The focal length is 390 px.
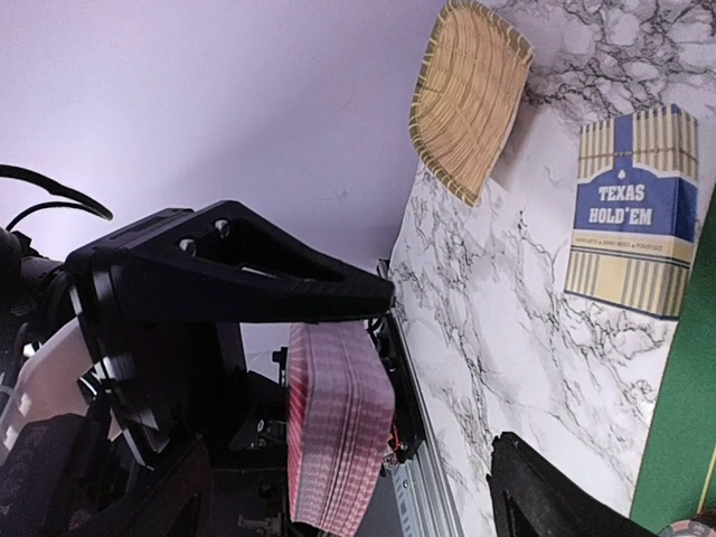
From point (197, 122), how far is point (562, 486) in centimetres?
53.8

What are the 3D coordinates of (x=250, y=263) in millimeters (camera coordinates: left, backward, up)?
(37, -140, 1)

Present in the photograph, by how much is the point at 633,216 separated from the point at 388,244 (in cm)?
48.5

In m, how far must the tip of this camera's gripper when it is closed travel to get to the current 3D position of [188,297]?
0.06

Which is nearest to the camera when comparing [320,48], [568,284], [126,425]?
[126,425]

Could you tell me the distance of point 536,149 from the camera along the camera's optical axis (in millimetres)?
241

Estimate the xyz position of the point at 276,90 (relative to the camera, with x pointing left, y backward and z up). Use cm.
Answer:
(9.4, -46.4, 23.0)

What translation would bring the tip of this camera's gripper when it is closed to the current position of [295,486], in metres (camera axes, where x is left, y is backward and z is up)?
(0.016, -0.001, -0.009)

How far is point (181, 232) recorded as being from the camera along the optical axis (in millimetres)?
114

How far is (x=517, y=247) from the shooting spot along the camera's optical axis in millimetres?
259

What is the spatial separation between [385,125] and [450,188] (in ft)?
0.80

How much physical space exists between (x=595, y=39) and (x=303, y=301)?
23.1 cm

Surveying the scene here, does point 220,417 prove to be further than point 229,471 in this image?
Yes

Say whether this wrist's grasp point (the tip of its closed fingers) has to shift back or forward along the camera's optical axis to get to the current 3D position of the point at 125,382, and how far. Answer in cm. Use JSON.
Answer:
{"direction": "forward", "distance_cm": 1.8}

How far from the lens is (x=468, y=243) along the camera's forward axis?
0.33m

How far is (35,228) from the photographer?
1.725 ft

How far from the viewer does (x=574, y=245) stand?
0.17 meters

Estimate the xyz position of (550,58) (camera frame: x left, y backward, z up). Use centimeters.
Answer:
(-14.3, -22.0, 14.6)

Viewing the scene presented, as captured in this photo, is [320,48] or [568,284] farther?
[320,48]

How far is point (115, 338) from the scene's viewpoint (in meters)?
0.10

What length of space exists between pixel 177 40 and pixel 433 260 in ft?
1.38

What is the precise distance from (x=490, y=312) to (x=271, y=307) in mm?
227

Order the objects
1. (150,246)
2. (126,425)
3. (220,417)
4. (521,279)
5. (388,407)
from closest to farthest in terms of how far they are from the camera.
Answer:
(388,407) < (150,246) < (126,425) < (220,417) < (521,279)

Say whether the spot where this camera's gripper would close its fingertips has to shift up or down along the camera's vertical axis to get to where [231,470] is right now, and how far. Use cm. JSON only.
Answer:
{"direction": "down", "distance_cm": 2.4}

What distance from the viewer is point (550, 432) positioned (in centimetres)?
19.3

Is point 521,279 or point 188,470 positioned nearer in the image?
point 188,470

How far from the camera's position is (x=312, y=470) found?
0.291ft
